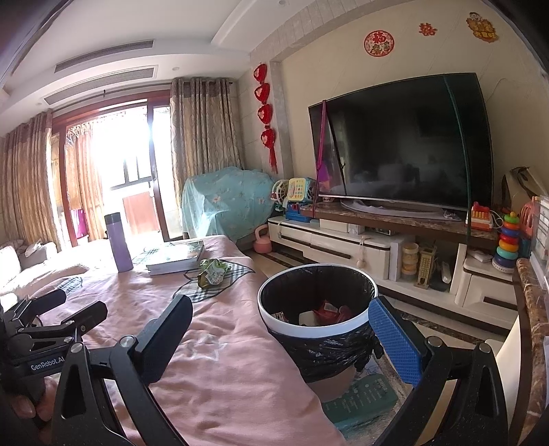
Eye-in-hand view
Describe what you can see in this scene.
A two-armed black robotic gripper setup reaches into a living room, with a pink-covered table on the left and an open black bin in the middle. Behind them are a large dark television, a long low cabinet holding toys and other items, and a bright window with curtains. Red decorations hang on the wall.
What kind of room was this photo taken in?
It was taken in a home living room.
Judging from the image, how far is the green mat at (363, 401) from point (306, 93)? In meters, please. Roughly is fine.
2.06 m
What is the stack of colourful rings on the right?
A toy ring stacker
